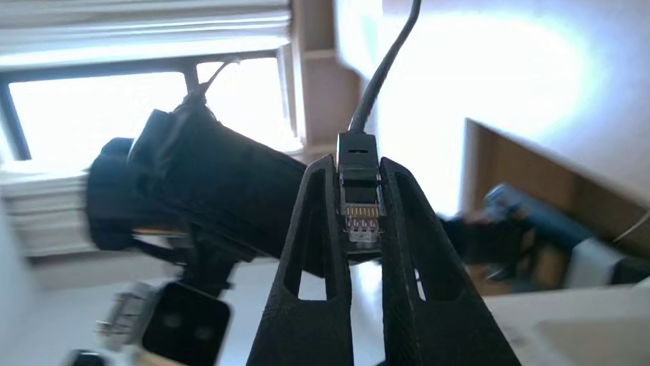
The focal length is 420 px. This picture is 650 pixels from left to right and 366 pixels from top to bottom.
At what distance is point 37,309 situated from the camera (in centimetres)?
251.9

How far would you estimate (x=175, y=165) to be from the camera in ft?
0.724

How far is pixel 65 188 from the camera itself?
8.022ft

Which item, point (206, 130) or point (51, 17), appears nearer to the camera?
point (206, 130)

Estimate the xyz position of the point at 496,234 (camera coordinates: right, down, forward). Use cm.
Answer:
(25.1, 7.6, 62.9)

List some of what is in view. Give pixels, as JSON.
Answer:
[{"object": "ethernet cable", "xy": [360, 200]}]

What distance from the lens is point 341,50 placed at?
2.328 m

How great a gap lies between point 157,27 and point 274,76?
71.3cm

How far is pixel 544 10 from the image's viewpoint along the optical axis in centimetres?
52.5

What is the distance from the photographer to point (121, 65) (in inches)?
95.95

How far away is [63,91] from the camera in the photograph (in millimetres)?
2427

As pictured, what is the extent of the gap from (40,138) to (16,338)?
1.133 meters

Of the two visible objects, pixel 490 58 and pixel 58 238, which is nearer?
pixel 490 58

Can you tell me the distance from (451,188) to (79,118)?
2172mm

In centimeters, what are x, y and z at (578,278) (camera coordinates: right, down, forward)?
(30.5, 11.5, 51.3)

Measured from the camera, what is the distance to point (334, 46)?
2421 mm

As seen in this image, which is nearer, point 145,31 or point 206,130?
point 206,130

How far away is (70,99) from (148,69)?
0.485 metres
